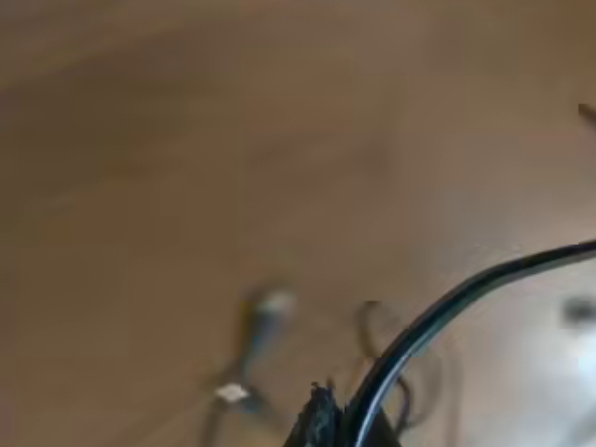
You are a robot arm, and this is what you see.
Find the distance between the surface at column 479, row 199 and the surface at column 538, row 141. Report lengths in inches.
3.3 in
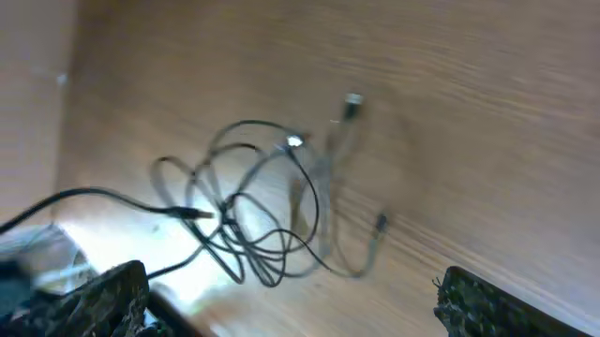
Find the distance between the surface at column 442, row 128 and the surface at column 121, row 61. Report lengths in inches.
24.7 in
